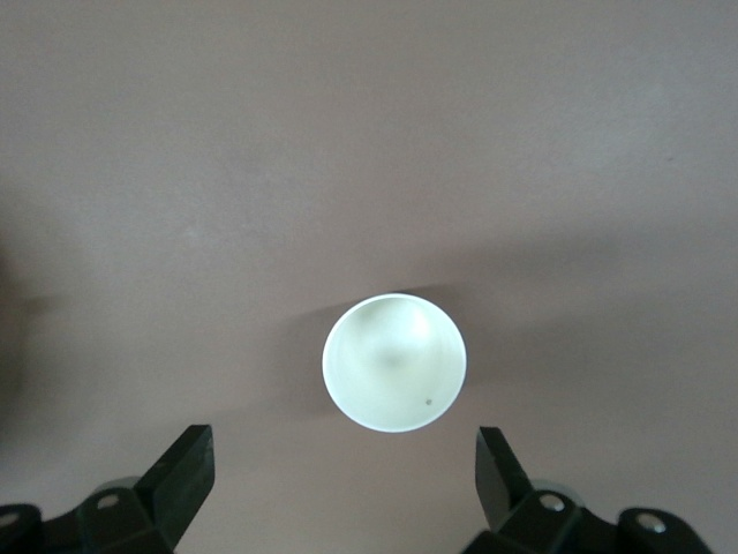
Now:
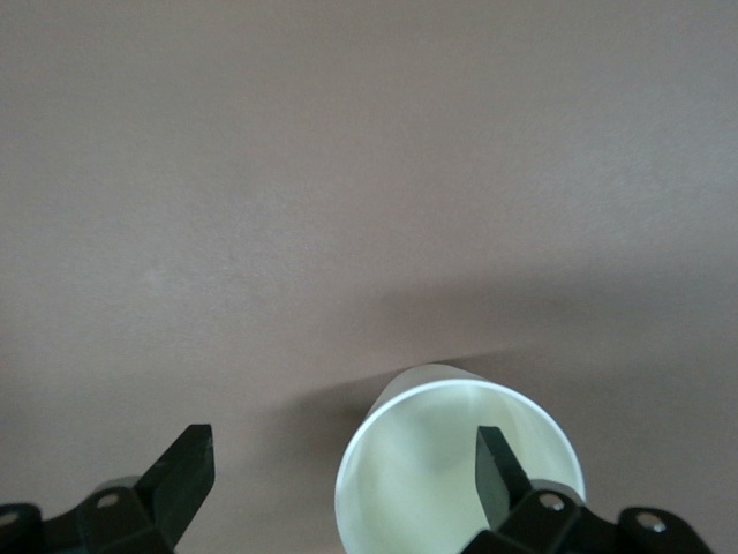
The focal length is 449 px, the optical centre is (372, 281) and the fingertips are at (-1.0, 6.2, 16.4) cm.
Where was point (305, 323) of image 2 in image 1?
[301, 265]
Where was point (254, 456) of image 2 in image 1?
[265, 356]
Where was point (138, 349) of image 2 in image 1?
[183, 283]
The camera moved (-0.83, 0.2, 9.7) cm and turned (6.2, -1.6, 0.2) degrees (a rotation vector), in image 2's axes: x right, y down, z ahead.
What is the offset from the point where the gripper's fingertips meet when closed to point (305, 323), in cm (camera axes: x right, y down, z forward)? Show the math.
In image 1: (301, 265)
Lens distortion: small
Without the rotation = (301, 265) rotated by (-6.2, 1.6, -0.2) degrees = (314, 314)
Shift in x = 314 − 305 = 9 px, too small to triangulate
Estimated depth ≈ 22.3 cm
Right of the camera = (x − centre x) × depth ÷ focal length = (305 − 372) × 22.3 ÷ 449 = -3.3 cm
Down from the camera = (y − centre y) × depth ÷ focal length = (323 − 281) × 22.3 ÷ 449 = 2.1 cm
From the fingertips = (right, down, depth) − fingertips = (-3.3, 2.1, 22.3) − (-1.0, 6.2, 16.4) = (-2.3, -4.1, 5.9) cm
If I closed now, would that point be between the fingertips? no
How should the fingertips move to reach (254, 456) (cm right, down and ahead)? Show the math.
In image 1: (265, 356)
Lens distortion: small
Without the rotation = (265, 356) rotated by (-6.2, 1.6, -0.2) degrees = (276, 407)
Shift in y = 407 − 456 = -49 px
Pixels from centre = 407 − 281 = 126 px
Depth = (focal length × move down − pixels from centre × move ahead) ÷ shift = (449 × 0.2 − 126 × 9.7) ÷ (-49) = (89.8 − 1222.2) ÷ (-49) = -1132.4 ÷ (-49) = 23.1 cm
Right of the camera = (x − centre x) × depth ÷ focal length = (254 − 372) × 23.1 ÷ 449 = -6.1 cm
Down from the camera = (y − centre y) × depth ÷ focal length = (456 − 281) × 23.1 ÷ 449 = 9.0 cm
From the fingertips = (right, down, depth) − fingertips = (-6.1, 9.0, 23.1) − (-1.0, 6.2, 16.4) = (-5.1, 2.8, 6.7) cm
If I closed now, would that point be between the fingertips? no
